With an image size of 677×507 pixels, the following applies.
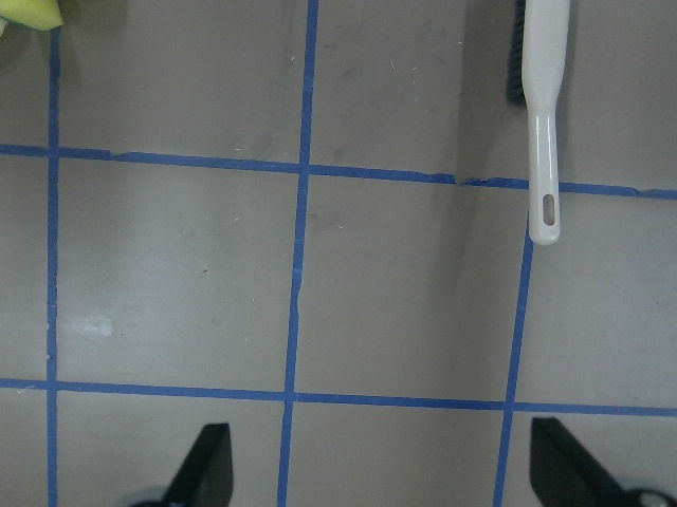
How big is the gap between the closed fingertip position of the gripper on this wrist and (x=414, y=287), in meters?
0.358

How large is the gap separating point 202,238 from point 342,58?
0.225 metres

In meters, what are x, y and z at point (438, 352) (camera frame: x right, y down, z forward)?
(0.105, 0.103, 0.522)

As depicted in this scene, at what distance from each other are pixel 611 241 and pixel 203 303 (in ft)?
1.414

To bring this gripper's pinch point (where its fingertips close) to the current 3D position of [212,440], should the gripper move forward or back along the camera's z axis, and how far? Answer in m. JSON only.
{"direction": "back", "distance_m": 0.028}

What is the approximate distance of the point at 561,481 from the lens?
125 mm

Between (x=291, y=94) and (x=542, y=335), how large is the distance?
0.362m

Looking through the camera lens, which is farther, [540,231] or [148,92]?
[148,92]

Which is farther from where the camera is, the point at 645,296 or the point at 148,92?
the point at 645,296

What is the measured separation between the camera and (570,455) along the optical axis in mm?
122

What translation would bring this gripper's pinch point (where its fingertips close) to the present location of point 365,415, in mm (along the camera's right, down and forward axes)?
(15, 115, 367)

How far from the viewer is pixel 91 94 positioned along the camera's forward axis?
0.472 m

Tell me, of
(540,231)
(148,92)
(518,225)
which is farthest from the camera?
(518,225)

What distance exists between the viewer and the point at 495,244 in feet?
1.674

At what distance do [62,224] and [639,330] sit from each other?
0.611 meters

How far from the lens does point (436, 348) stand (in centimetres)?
52.2

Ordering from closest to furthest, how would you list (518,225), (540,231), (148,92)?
(540,231)
(148,92)
(518,225)

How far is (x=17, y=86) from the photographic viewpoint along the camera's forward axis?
468mm

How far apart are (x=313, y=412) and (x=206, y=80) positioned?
0.356 m

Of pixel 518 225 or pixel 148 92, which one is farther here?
pixel 518 225

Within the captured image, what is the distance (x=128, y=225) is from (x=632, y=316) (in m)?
0.536

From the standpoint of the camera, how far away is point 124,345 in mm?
506

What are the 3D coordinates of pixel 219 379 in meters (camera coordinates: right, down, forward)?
(-0.126, 0.131, 0.515)

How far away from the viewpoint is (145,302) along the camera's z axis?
501mm

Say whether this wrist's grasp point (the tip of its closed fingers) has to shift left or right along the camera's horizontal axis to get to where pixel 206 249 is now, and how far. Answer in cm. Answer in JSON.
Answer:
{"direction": "left", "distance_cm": 14.7}

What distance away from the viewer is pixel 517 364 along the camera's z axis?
1.734ft

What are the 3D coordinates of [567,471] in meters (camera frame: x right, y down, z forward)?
(0.057, 0.054, 0.122)
